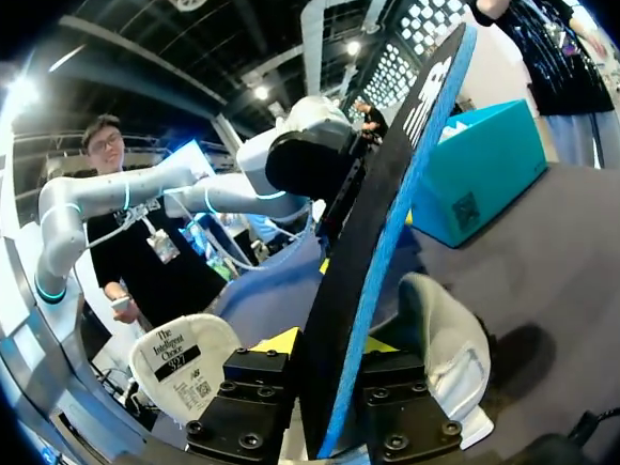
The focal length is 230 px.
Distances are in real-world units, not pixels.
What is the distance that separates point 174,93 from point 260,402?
5908 mm

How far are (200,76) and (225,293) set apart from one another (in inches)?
215.90

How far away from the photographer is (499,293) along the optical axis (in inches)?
6.28

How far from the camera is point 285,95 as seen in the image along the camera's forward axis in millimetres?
6285

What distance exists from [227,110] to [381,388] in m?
7.11

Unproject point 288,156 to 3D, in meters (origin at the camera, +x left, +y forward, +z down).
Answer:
(0.023, 0.217, -0.076)

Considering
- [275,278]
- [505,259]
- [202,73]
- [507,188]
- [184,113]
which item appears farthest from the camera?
[184,113]

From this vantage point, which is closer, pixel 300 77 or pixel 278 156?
pixel 278 156

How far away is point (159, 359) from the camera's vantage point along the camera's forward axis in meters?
0.09

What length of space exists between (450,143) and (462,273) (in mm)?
164

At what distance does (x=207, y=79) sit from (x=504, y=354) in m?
6.18

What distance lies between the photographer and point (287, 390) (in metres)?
0.07

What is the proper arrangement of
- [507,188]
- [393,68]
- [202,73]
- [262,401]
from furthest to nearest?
1. [393,68]
2. [202,73]
3. [507,188]
4. [262,401]

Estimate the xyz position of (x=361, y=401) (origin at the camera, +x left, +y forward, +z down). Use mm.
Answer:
(-17, 61, 59)

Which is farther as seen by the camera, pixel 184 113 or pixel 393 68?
pixel 393 68

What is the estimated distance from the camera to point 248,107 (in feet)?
19.76

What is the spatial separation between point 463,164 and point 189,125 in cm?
674.4

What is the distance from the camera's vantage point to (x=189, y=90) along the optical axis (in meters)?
4.07

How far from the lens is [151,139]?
4496mm

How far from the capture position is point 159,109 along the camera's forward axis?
3.81 metres

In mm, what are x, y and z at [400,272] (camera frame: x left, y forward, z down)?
(-132, 308, 57)

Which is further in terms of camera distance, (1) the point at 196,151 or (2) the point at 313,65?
(2) the point at 313,65

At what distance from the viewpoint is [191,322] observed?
0.11m
